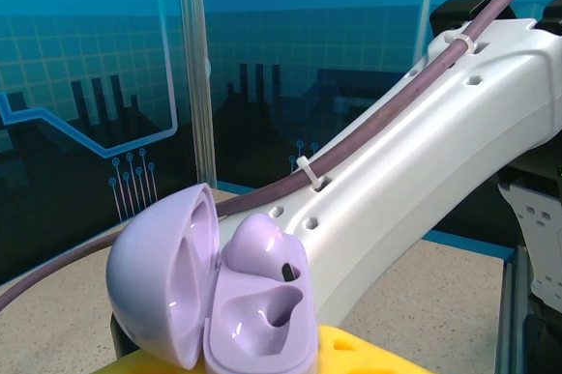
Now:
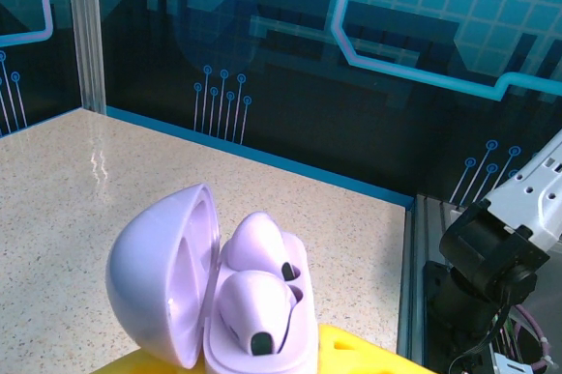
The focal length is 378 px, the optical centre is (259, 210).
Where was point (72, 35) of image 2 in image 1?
[191, 128]
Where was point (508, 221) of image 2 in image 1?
out of view
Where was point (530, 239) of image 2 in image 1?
out of view
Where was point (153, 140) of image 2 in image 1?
hidden
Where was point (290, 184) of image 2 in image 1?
hidden
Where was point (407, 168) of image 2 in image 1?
[503, 219]
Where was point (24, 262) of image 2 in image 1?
hidden
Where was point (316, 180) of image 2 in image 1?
hidden
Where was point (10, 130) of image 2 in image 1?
[146, 207]
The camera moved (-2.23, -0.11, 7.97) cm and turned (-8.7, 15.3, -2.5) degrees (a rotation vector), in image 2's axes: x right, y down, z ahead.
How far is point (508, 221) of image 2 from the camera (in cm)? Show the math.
Match in image 1: out of view, so can't triangulate
Estimated depth ≈ 35.7 cm
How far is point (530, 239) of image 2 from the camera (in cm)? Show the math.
Match in image 1: out of view, so can't triangulate
Estimated depth ≈ 34.1 cm
